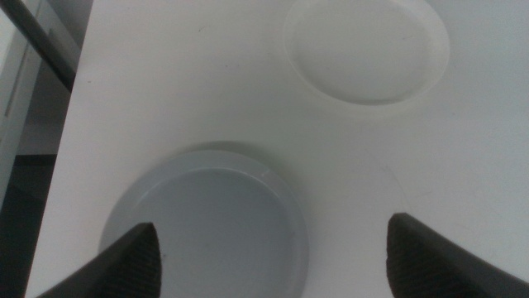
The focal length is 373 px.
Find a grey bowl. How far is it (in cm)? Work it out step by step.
Position in the image: (210, 224)
Opposite edges: (106, 224), (305, 224)
Size in pixels = 305 - 106 = 199 px
Real size ≈ 18.7 cm
Depth = focal length * real size / size in pixels = 373 * 18.7 / 199 = 35.1 cm
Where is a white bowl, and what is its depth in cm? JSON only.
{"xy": [368, 49], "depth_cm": 44.5}
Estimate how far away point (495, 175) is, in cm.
37.3
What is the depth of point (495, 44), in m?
0.446
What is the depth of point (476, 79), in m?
0.424
